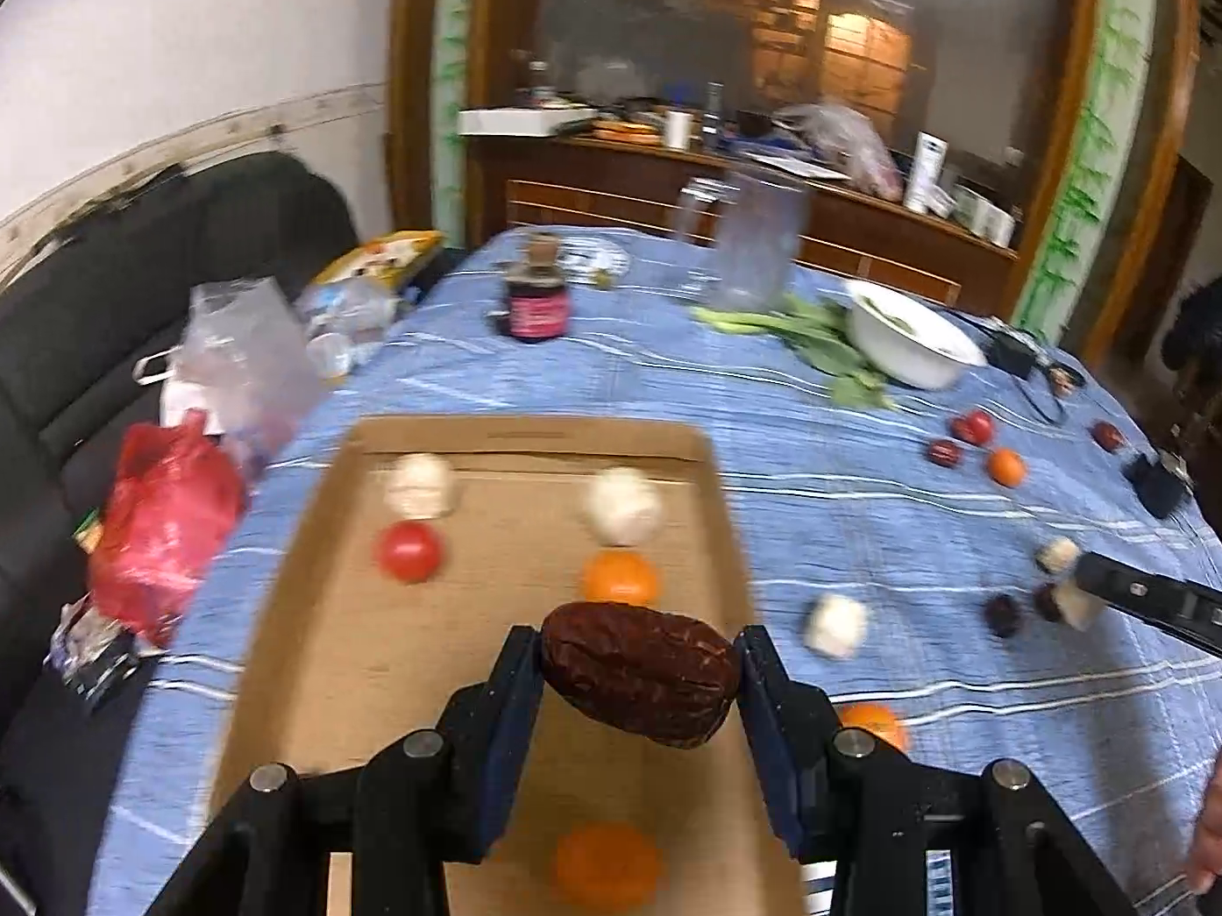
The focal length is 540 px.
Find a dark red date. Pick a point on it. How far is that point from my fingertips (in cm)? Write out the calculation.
Where the fingertips would meet: pixel (638, 639), depth ≈ 13.1 cm
Dark red date: pixel (653, 674), depth ≈ 10.3 cm
Ahead = object depth - fingertip depth = 10.3 - 13.1 = -2.8 cm
Right of the fingertips ≈ 0.3 cm
Down from the fingertips ≈ 0.0 cm
Distance = √(ahead² + right² + down²) = √((-2.8)² + 0.3² + 0.0²) = 2.8 cm
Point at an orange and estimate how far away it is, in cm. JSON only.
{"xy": [605, 864], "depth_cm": 14.5}
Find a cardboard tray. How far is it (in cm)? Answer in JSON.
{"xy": [357, 658], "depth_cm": 21.0}
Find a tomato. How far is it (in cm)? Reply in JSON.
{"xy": [410, 547], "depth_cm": 23.0}
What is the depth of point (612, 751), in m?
0.199
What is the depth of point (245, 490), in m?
0.569
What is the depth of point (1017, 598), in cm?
27.9
